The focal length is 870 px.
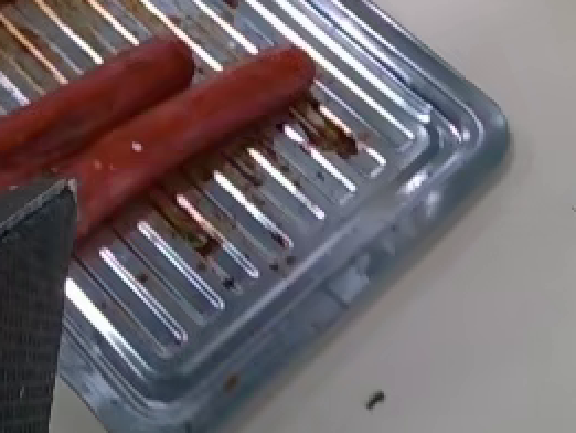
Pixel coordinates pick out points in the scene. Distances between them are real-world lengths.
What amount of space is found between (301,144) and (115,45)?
0.066m

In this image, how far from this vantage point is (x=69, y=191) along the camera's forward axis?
98mm

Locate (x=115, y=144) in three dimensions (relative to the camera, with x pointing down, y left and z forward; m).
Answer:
(-0.020, 0.048, 0.239)

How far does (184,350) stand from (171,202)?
43mm

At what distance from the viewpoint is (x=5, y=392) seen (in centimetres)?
7.4

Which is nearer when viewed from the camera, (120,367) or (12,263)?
(12,263)

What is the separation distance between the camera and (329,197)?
244mm

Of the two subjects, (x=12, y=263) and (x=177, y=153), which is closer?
(x=12, y=263)

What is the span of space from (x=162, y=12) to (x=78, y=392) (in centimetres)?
12.5

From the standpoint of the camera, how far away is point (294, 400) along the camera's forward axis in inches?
8.47

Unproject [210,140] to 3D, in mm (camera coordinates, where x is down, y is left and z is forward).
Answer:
(-22, 22, 247)

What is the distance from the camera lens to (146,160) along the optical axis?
0.783ft

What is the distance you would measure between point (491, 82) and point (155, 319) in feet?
0.415

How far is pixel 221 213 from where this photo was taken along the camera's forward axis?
239 millimetres

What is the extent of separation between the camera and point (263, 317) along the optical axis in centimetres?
22.5

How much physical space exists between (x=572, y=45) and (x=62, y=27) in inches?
6.34

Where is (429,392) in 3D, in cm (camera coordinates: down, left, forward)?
(4.2, -3.4, 22.0)

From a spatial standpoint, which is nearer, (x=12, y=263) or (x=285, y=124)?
(x=12, y=263)

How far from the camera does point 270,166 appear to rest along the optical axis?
0.812 ft

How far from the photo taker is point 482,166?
25.3 centimetres
